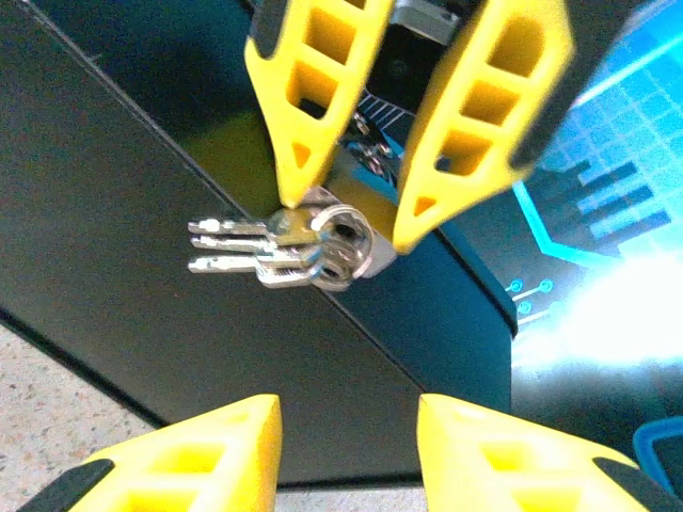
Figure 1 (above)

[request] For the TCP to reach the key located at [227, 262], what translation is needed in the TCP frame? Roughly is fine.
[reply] Left: 30 mm, then up: 26 mm, then forward: 23 mm.
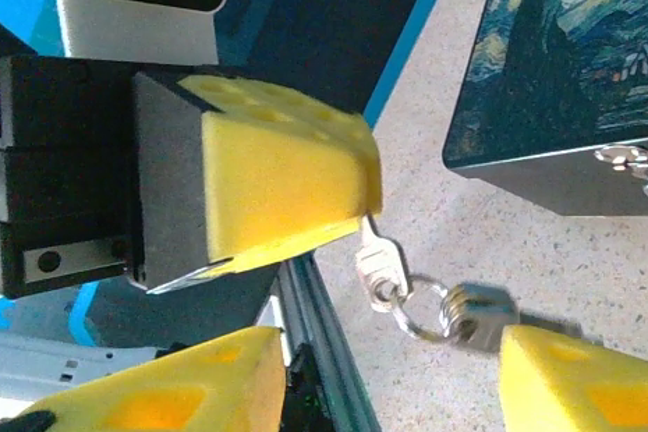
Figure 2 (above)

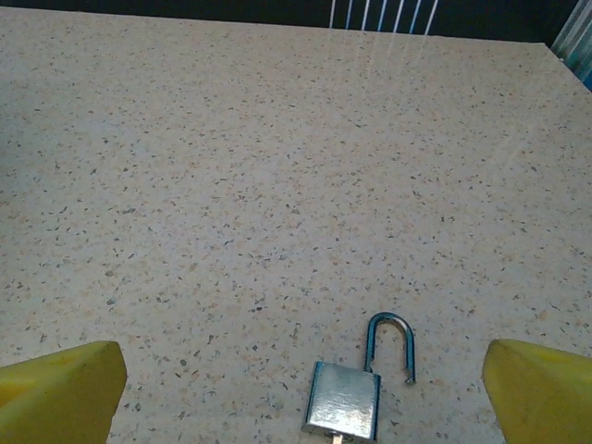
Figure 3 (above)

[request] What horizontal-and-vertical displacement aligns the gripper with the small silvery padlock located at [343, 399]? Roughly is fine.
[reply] Right: 17 mm, then down: 56 mm.
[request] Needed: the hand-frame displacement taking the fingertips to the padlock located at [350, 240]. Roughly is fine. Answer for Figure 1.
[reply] Right: 0 mm, then up: 31 mm, then forward: 27 mm.
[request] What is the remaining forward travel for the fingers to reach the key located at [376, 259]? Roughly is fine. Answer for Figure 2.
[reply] Approx. 31 mm.
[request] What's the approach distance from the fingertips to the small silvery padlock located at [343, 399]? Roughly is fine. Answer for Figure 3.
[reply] Approx. 32 mm.
